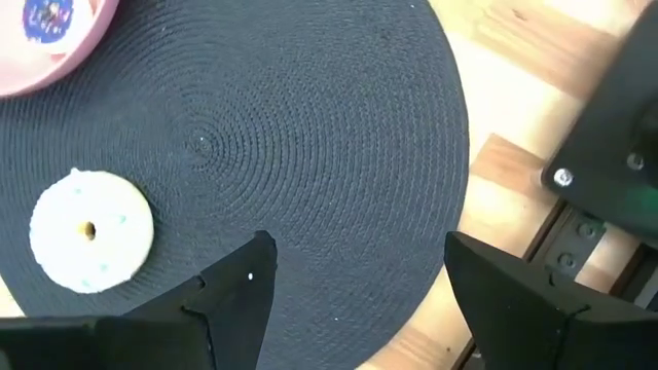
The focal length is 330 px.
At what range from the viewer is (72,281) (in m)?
0.225

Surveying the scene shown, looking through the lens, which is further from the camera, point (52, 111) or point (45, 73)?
point (52, 111)

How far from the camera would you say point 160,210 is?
248 millimetres

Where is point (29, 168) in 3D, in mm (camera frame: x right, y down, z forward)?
(-238, -16, 263)

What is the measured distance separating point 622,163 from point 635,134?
1.9cm

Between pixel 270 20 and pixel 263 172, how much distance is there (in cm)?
10.8

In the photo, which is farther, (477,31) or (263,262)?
(477,31)

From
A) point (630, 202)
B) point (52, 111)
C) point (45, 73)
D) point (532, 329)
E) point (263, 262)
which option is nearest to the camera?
point (532, 329)

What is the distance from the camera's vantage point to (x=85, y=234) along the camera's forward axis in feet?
0.751

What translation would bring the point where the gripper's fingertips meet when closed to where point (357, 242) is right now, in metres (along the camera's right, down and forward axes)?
(0.009, 0.019, 0.121)

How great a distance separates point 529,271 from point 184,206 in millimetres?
229

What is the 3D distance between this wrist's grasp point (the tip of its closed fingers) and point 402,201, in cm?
12.3

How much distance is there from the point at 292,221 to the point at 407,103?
0.113 meters

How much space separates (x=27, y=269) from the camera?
0.262m

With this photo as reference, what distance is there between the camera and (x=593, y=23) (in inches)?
8.31

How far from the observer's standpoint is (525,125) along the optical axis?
0.712 ft

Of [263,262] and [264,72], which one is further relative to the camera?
[264,72]

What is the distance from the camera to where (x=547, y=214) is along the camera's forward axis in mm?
215

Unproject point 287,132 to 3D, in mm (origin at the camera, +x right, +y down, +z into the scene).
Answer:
(-29, -39, 236)

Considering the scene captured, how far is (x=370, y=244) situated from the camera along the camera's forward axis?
9.00 inches

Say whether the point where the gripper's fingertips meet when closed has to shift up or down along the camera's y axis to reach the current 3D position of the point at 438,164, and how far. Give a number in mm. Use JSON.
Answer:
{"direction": "up", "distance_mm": 34}

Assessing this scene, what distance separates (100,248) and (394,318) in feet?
0.670

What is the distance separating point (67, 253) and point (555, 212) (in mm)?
327

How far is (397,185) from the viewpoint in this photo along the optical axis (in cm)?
22.6

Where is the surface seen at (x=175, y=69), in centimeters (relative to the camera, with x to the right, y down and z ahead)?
(-11.4, -8.8, 24.6)

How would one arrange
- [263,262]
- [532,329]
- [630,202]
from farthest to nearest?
[630,202] → [263,262] → [532,329]

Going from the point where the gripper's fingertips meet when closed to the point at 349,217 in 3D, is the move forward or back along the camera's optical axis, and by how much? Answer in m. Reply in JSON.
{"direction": "forward", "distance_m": 0.121}
